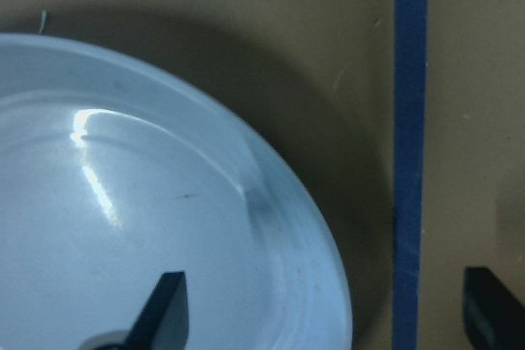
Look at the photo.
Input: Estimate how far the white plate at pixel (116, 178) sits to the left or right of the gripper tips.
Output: Estimate: 7 cm left.
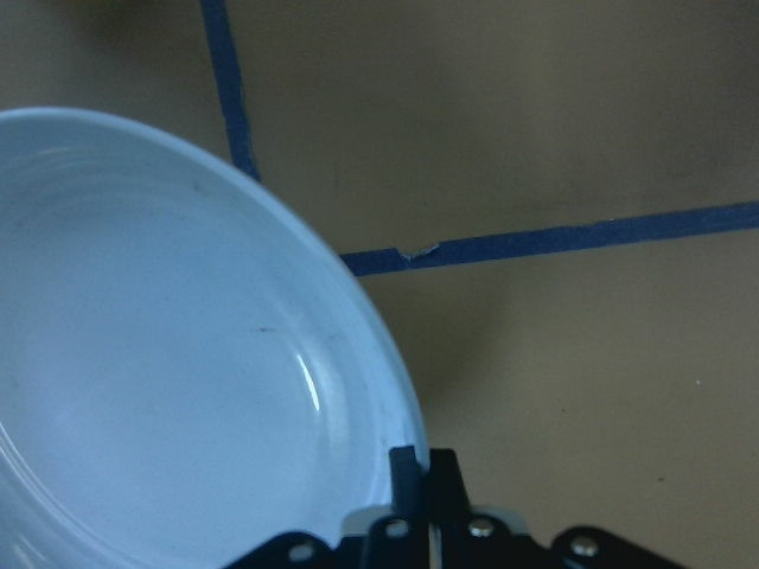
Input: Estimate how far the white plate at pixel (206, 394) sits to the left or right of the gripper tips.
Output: Estimate: 7 cm left.
